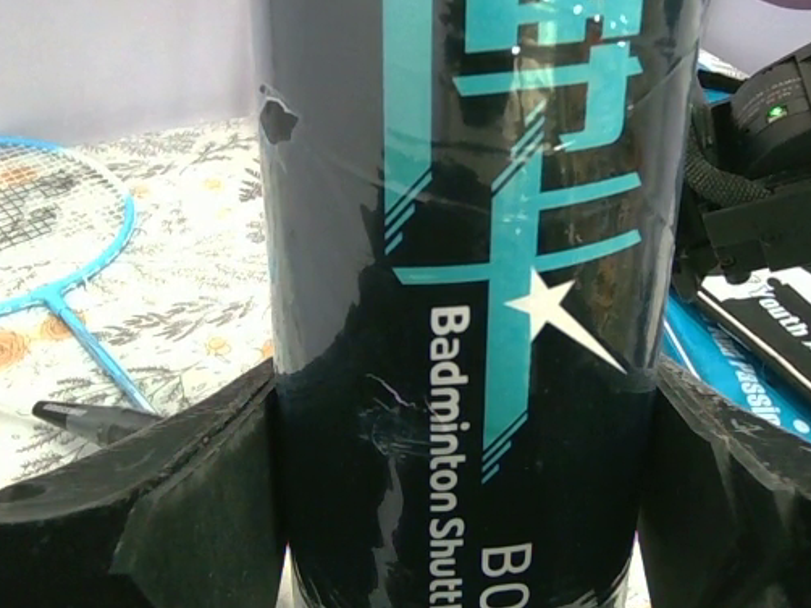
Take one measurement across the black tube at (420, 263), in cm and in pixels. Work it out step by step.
Actual size ≈ 5.5 cm
Endpoints: (272, 258), (667, 272)
Size in the image = √((667 − 272)² + (272 − 258)²) = 395 px
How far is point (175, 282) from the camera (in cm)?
50.4
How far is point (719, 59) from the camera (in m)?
0.963
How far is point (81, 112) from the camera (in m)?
0.633
